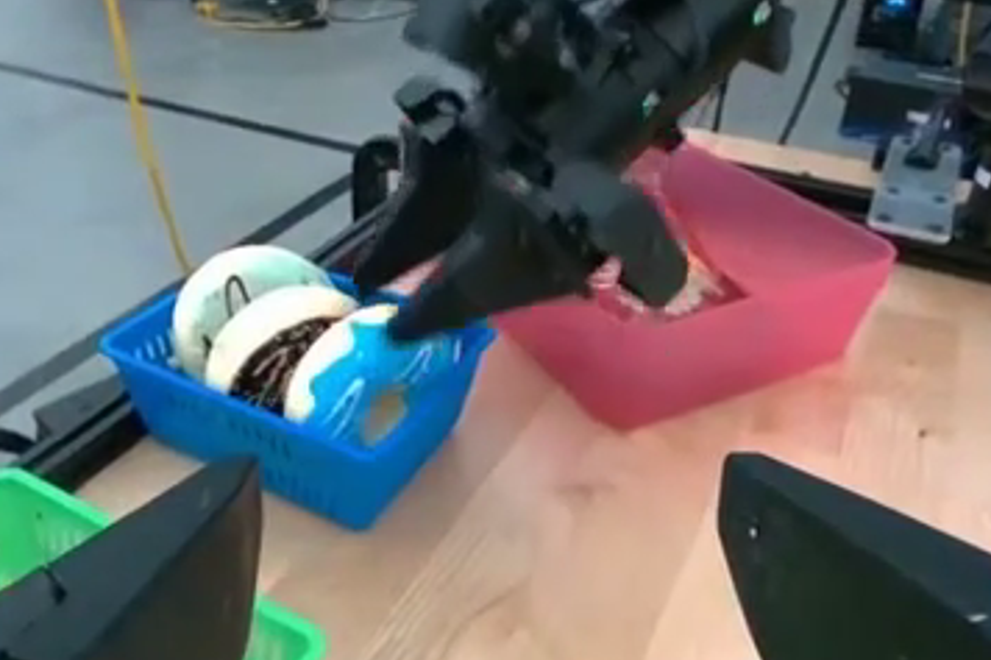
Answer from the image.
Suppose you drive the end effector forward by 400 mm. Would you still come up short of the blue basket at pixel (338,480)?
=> Nope
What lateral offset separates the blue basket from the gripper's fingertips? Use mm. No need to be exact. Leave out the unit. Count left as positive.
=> +38
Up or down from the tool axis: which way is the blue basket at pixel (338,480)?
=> down
